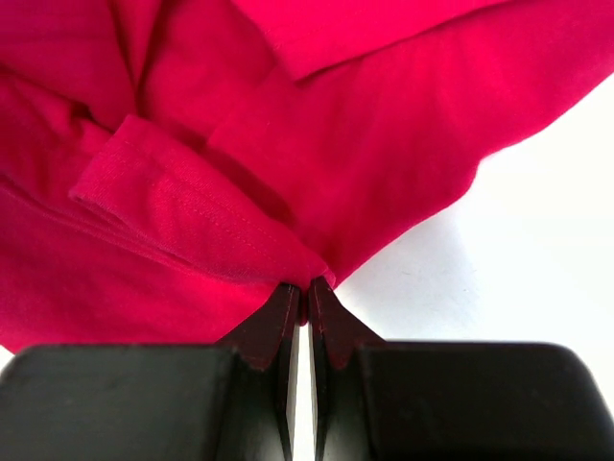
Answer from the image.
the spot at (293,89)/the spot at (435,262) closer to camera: the spot at (293,89)
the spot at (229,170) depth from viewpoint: 6.5 inches
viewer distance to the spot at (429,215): 6.6 inches
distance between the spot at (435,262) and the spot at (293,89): 4.1 inches
